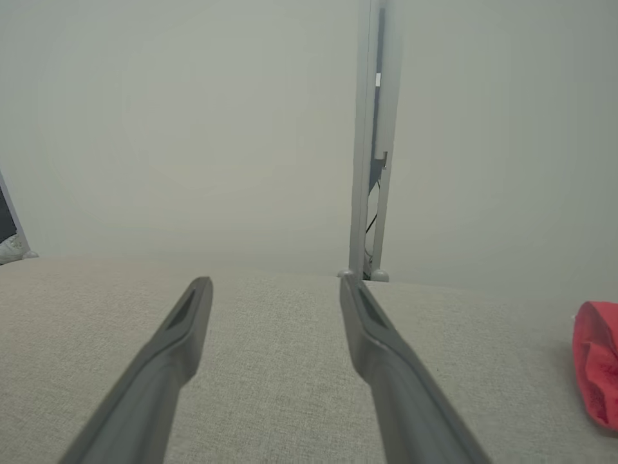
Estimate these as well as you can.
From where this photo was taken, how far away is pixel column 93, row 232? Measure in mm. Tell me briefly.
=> The camera is 821 millimeters from pixel column 93, row 232.
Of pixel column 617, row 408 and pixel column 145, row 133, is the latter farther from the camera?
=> Yes.
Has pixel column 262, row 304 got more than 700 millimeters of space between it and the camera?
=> No.
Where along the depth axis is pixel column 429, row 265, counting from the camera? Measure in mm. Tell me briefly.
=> Somewhere near 708 millimeters.
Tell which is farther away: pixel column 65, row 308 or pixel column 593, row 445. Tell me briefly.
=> Looks like pixel column 65, row 308.
